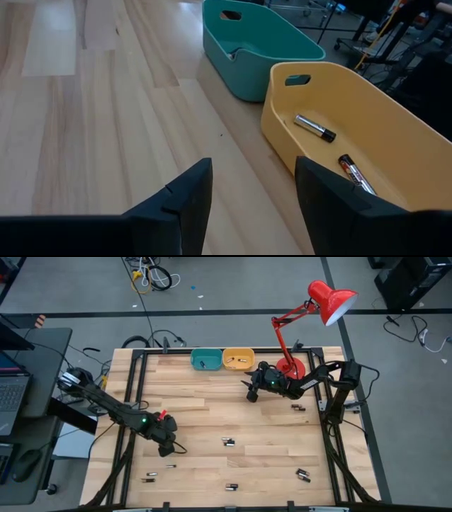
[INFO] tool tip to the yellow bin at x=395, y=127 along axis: 8.4 cm
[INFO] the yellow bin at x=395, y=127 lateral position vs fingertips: 13.0 cm to the right
